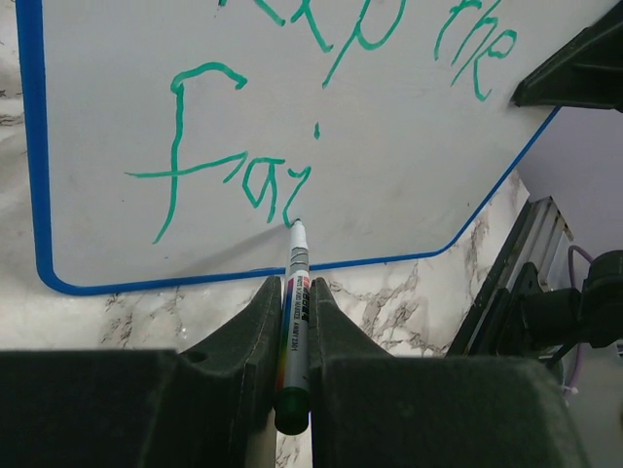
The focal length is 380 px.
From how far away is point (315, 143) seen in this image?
0.595 feet

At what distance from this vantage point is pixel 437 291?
0.374 metres

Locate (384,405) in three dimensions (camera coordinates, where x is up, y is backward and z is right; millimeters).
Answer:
(-14, -32, 6)

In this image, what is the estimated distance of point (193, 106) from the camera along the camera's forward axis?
5.57 inches

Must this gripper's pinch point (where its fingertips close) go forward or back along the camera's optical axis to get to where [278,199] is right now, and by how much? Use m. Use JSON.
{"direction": "forward", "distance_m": 0.046}

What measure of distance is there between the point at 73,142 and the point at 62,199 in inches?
0.95

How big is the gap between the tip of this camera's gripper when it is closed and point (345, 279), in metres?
0.152

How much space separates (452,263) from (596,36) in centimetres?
24.0

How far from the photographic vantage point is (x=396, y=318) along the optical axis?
323mm

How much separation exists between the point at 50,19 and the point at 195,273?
127 mm

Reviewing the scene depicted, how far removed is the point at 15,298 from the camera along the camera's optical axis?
0.165 meters

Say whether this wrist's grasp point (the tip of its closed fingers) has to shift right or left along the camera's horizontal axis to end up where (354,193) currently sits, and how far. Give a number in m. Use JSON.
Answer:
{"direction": "right", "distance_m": 0.030}

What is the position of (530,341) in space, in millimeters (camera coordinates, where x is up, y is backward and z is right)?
(-119, -437, 250)

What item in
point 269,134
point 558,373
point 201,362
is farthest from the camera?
point 558,373

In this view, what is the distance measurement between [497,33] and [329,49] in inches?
3.80

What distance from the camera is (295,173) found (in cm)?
18.8

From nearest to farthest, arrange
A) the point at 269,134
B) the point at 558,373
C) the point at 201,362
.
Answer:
the point at 201,362 → the point at 269,134 → the point at 558,373

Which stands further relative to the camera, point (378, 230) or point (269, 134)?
point (378, 230)

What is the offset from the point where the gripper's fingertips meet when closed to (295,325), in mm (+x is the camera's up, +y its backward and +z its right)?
(-7, 34, 1)

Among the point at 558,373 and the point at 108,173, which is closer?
the point at 108,173

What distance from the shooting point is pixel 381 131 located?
0.196 m

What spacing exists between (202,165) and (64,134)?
5.0cm

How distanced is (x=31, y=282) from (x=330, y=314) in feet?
0.485

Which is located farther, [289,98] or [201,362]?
[289,98]

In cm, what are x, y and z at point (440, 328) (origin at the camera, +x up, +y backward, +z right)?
(-8.4, -35.9, 12.0)

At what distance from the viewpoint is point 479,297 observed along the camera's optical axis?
423 millimetres

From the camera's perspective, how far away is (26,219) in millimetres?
177
